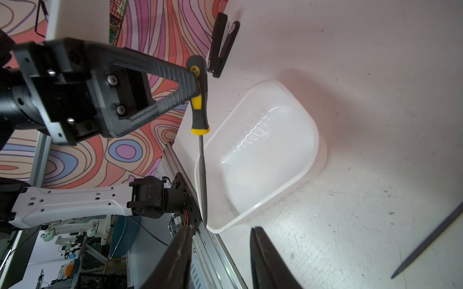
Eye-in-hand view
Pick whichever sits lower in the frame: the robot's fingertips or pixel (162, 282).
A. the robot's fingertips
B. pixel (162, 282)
B
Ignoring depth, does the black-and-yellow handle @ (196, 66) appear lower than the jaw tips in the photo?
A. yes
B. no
B
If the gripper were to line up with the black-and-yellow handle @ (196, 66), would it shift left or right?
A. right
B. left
B
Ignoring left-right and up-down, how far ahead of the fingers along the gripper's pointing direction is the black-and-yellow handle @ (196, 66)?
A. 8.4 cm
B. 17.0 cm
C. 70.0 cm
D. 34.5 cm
A
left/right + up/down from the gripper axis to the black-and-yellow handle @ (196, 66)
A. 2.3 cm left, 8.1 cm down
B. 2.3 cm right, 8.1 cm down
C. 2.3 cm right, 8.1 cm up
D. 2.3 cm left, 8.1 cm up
D
